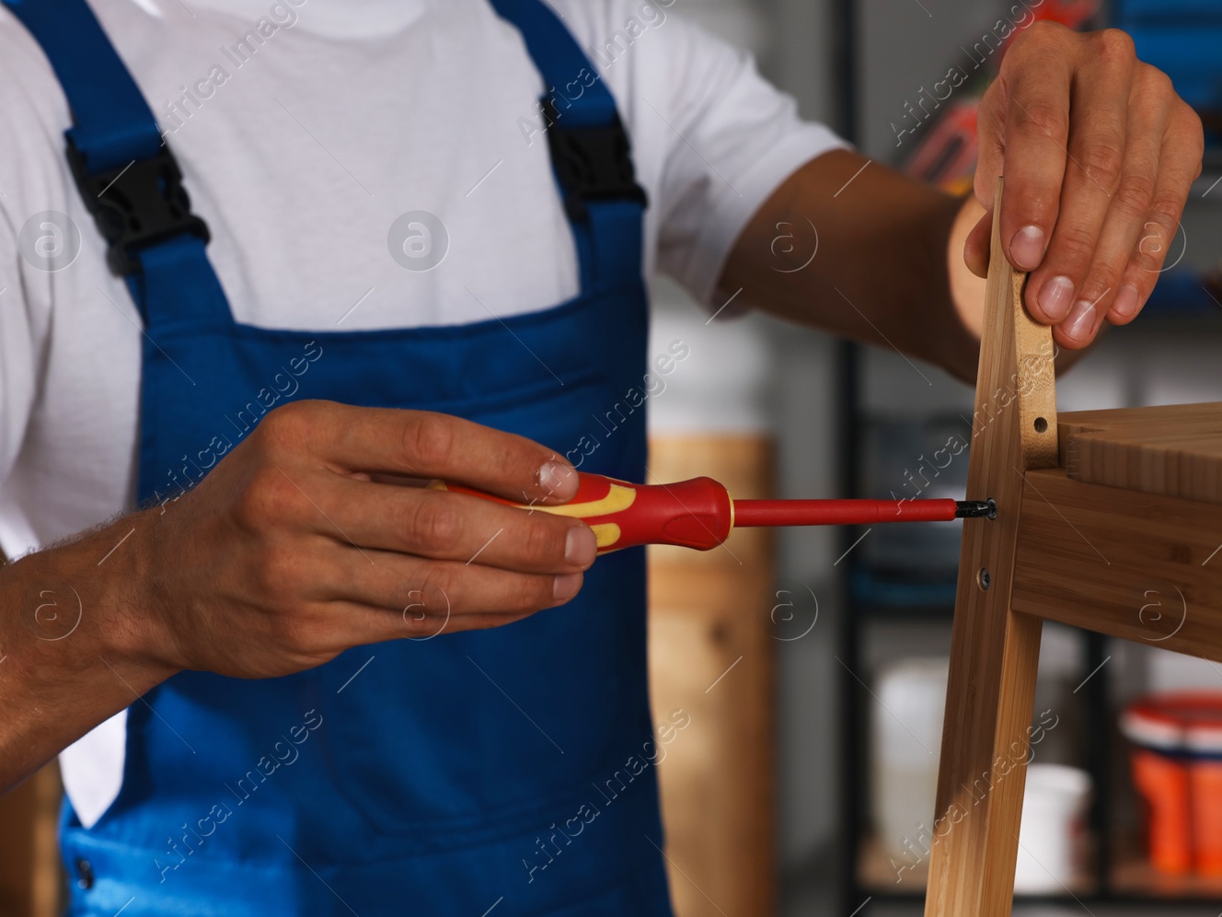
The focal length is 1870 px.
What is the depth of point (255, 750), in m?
0.80
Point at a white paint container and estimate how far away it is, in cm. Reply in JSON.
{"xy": [908, 755], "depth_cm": 160.5}
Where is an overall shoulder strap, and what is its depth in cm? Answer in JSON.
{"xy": [119, 150], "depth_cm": 78.6}
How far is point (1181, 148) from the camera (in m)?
0.71
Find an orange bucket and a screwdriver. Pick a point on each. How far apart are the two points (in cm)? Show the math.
Orange bucket: at (1213, 777), depth ≈ 151.4 cm
Screwdriver: at (717, 512), depth ≈ 62.6 cm
Offset across the image ≈ 52.4 cm
Depth offset = 151.4 − 62.6 = 88.8 cm
Total distance = √(offset across the image² + depth offset²) = √(52.4² + 88.8²) = 103.1 cm
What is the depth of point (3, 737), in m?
0.69
